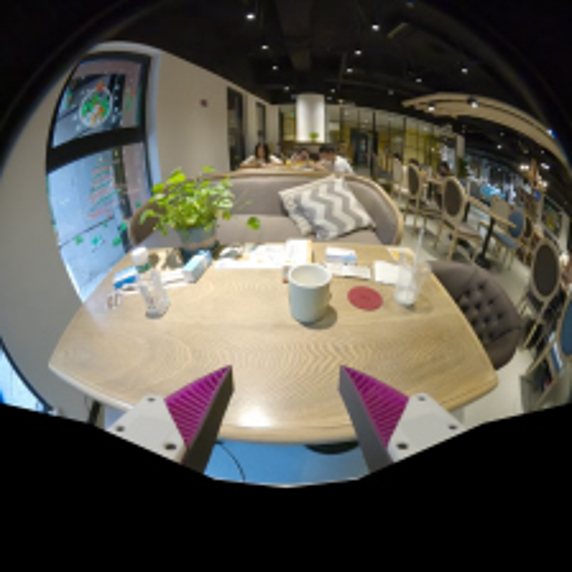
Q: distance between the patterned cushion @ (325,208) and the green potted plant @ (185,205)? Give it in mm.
930mm
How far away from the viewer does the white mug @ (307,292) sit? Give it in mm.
417mm
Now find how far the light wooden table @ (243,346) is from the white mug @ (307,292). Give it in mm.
160mm
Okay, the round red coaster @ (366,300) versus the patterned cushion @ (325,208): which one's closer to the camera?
the round red coaster
